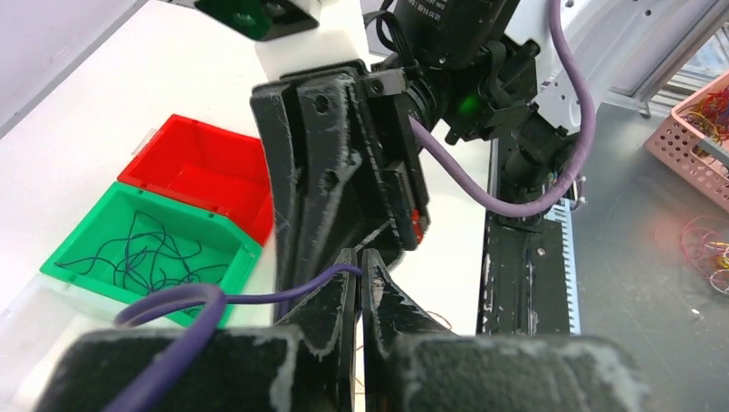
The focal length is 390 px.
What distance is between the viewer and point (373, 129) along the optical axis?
18.0 cm

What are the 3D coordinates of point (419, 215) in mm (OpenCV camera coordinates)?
(30, 5, 210)

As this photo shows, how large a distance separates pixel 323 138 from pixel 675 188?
0.734 metres

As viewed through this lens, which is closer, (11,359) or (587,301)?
(11,359)

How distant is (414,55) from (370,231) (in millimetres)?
108

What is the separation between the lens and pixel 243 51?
2.357ft

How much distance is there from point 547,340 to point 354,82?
0.485 ft

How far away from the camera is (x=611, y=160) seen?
2.234 ft

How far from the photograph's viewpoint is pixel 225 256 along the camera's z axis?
0.495m

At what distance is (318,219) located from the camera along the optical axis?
174 millimetres

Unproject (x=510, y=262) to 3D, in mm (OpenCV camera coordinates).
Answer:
(203, 78, 544)

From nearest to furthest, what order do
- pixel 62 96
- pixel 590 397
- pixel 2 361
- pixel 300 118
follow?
pixel 590 397
pixel 300 118
pixel 2 361
pixel 62 96

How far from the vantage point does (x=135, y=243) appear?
0.483m

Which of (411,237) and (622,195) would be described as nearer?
(411,237)

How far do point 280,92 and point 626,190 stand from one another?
665 millimetres

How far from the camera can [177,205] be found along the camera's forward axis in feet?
1.460

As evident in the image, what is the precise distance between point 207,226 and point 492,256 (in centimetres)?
37.4

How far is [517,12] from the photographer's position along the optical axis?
275mm

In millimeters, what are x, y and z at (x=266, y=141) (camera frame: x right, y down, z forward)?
(-47, -31, 188)

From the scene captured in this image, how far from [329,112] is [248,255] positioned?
0.337 m

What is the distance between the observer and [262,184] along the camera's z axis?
0.561 meters

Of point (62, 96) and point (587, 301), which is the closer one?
point (587, 301)

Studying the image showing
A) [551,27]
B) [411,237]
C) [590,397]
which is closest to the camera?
[590,397]
